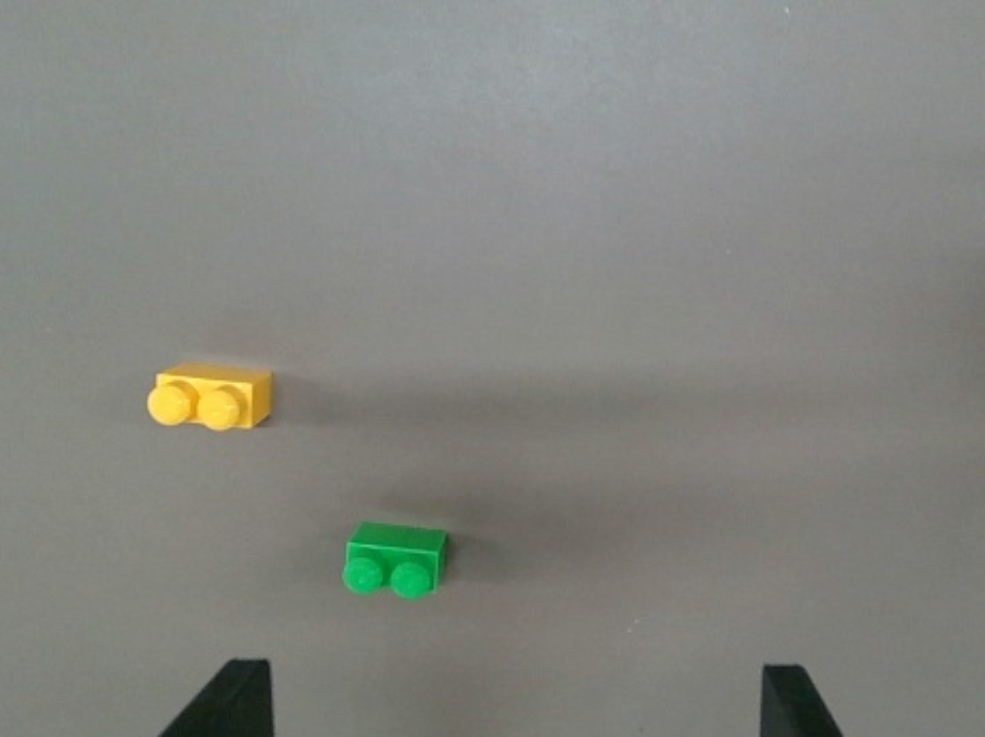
teleop check: sideways distance from claw to the green brick at pixel column 398, row 560? Answer: 10.9 centimeters to the left.
what is distance of the green brick at pixel column 398, row 560 to the camera Answer: 56.3 centimeters.
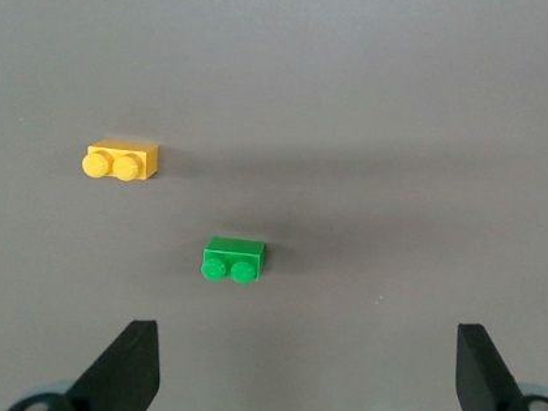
teleop check: sideways distance from claw to the green two-stud brick at pixel column 234, row 260? Answer: 11.0 centimeters to the left.
what is distance of the yellow block at pixel column 123, row 161 to the camera Answer: 52.7 centimeters.
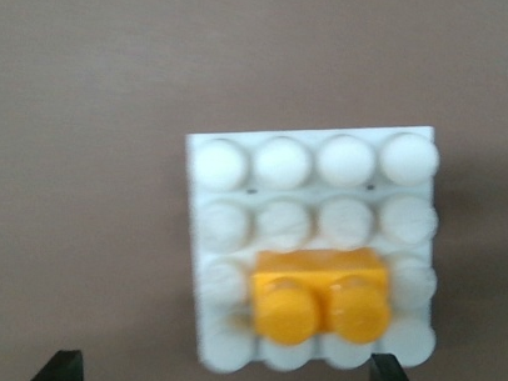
teleop check: sideways distance from claw to the yellow block at pixel column 319, row 297? Answer: 3.8 centimeters to the right.
what is distance of the yellow block at pixel column 319, row 297 to the camera Answer: 22.2 centimeters.
